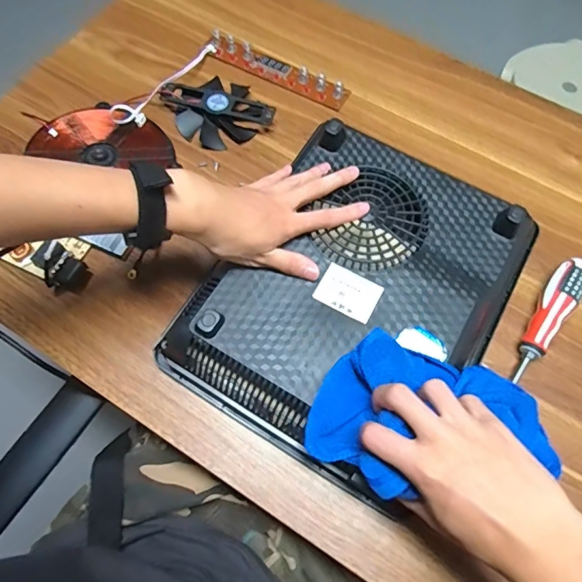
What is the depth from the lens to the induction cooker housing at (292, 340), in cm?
43.8
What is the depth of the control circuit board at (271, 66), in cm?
59.0
